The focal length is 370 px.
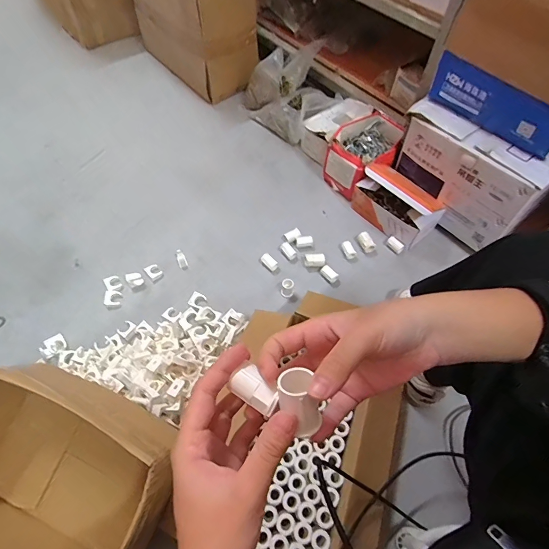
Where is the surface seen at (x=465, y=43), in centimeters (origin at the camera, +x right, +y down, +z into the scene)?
(34.4, -41.5, 65.8)

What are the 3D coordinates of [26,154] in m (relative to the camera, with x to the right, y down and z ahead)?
(-0.696, -0.336, 1.027)

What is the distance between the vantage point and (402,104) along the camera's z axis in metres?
0.936

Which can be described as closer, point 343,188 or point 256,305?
point 256,305

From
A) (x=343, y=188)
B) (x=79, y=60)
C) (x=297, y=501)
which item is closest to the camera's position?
(x=297, y=501)

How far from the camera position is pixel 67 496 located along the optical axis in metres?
0.622

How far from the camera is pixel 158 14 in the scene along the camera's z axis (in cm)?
104.1

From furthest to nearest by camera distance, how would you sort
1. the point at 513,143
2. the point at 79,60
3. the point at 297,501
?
the point at 79,60 → the point at 513,143 → the point at 297,501

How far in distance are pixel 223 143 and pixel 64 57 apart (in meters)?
0.734

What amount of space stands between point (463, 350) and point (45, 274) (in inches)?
34.45

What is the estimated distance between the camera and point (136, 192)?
0.949m

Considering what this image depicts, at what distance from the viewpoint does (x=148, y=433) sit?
51.3 cm

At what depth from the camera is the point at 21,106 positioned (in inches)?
45.09

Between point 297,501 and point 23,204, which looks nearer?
point 297,501

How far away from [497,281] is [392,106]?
71.5 cm

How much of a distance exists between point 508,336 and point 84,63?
148.6cm

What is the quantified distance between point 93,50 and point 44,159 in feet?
1.771

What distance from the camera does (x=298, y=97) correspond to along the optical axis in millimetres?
1038

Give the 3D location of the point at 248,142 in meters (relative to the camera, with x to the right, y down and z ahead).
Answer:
(-0.076, -0.382, 1.058)

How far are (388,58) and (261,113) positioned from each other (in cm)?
37.4

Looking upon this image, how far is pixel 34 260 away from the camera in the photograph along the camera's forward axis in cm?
85.4

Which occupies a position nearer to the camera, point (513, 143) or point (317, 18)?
point (513, 143)

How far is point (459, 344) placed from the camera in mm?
243
